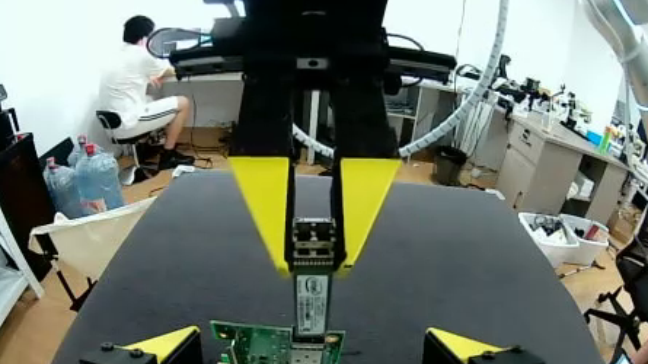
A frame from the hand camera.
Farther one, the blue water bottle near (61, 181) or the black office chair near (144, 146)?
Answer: black office chair
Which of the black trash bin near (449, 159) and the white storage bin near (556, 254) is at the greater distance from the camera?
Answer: black trash bin
